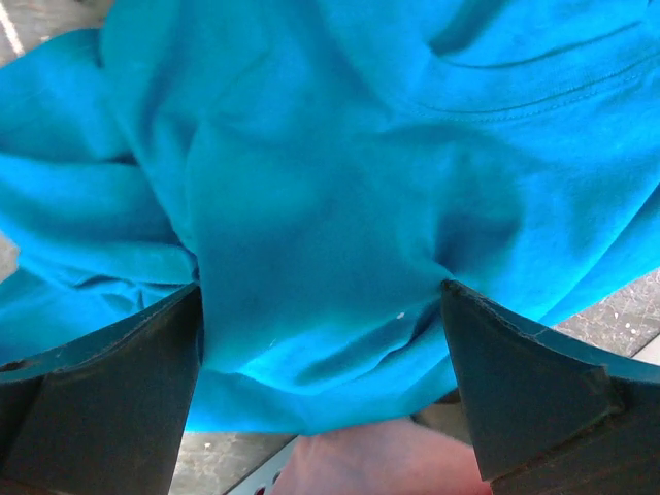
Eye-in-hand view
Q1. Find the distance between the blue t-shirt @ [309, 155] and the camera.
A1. Relative to the camera, the blue t-shirt @ [309, 155] sits at a depth of 5.3 inches.

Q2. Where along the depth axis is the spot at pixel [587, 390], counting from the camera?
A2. The scene depth at the spot at pixel [587, 390] is 2.6 inches.

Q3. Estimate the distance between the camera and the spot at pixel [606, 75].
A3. The camera is separated from the spot at pixel [606, 75] by 5.9 inches.

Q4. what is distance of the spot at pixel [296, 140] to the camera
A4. The range from the camera to the spot at pixel [296, 140] is 5.2 inches.

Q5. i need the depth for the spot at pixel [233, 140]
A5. The distance between the lens and the spot at pixel [233, 140] is 5.1 inches.

